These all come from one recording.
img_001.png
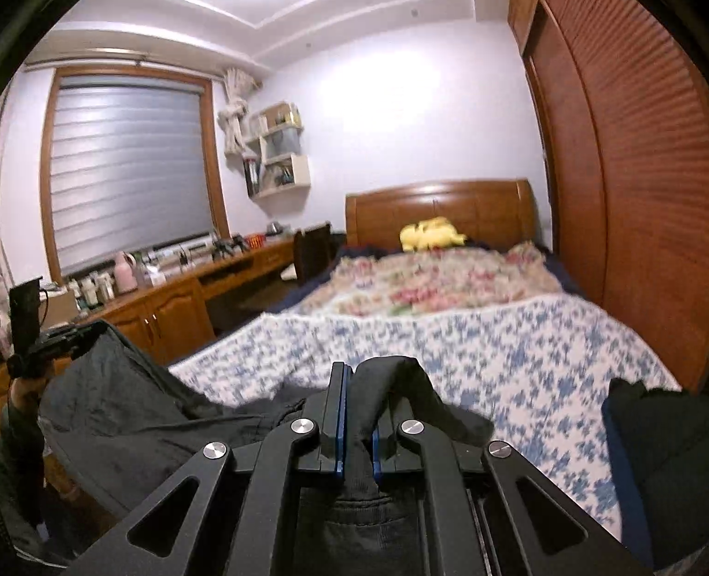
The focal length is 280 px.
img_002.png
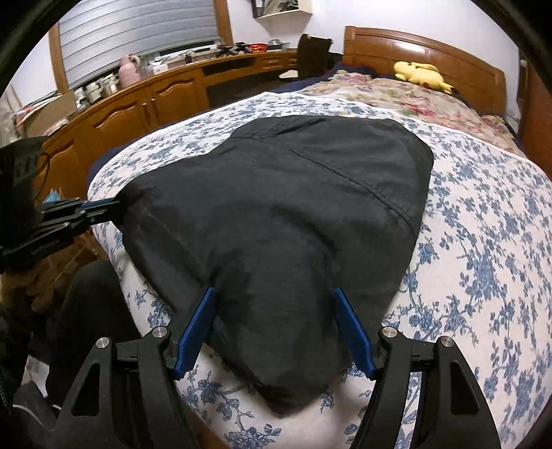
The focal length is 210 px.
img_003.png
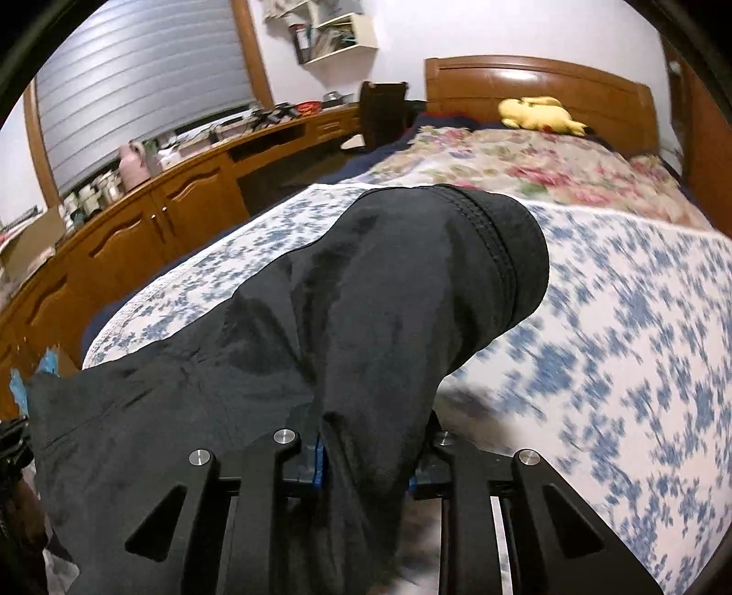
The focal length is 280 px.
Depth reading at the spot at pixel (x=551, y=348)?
0.24 m.
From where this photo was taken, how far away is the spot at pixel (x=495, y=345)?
The depth is 0.25 m.
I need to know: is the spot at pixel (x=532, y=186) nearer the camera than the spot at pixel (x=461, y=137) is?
Yes.
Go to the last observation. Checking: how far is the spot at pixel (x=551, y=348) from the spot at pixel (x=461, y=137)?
Just about 1.20 m.
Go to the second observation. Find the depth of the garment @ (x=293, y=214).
Approximately 0.16 m.
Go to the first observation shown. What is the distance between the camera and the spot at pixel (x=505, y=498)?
The depth is 0.05 m.
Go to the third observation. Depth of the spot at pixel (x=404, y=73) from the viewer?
I'd say 1.34 m.
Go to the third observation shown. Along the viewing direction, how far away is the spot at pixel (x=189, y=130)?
Around 1.11 m.
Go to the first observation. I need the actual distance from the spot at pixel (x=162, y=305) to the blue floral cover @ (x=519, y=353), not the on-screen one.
It's about 1.61 m.
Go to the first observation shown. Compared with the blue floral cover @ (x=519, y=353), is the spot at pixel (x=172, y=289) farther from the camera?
Yes.
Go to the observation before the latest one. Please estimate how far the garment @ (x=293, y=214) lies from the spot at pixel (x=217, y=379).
About 0.13 m, straight-line.
